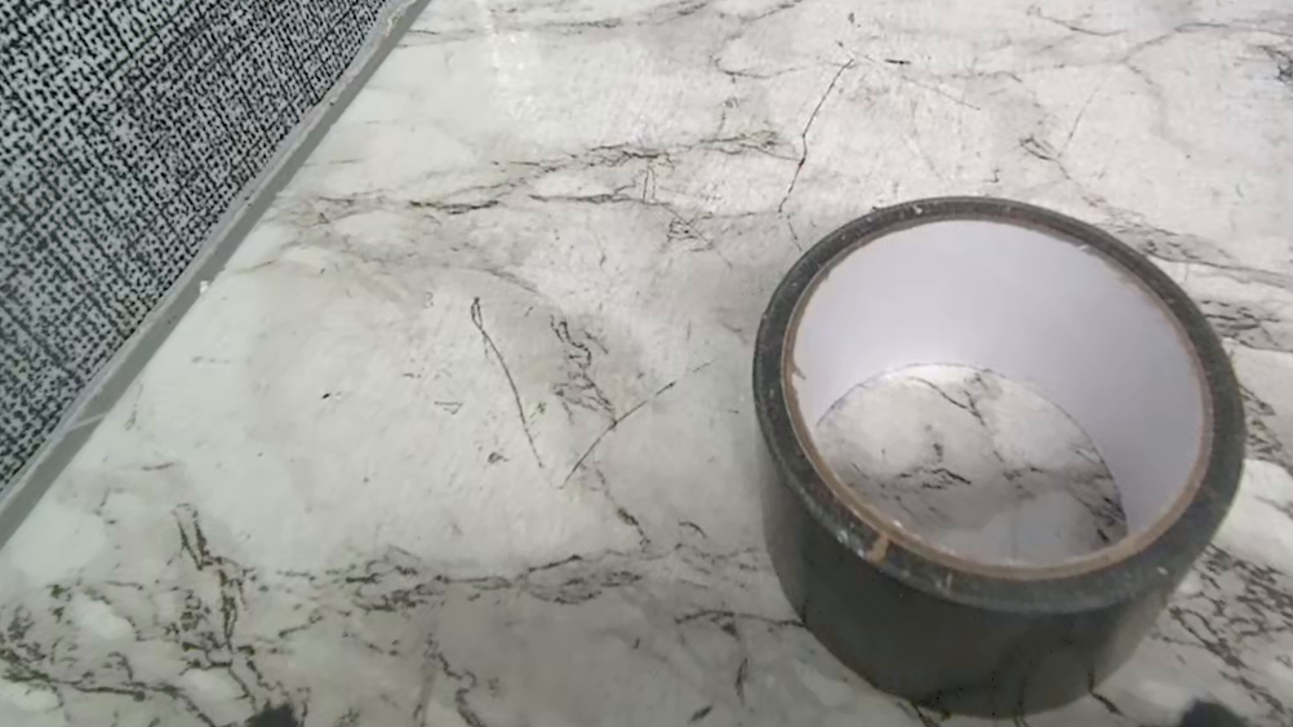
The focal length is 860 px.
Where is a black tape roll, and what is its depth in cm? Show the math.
Position in the image: (963, 634)
Endpoints: (771, 454), (1243, 454)
Size in the image = 1243 − 771 = 472 px
Physical size ≈ 8.5 cm
Distance = focal length × physical size ÷ size in the image = 860 × 8.5 ÷ 472 = 15.5 cm
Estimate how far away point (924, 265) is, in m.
0.21
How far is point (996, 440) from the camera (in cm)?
21.7
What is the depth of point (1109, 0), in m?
0.34
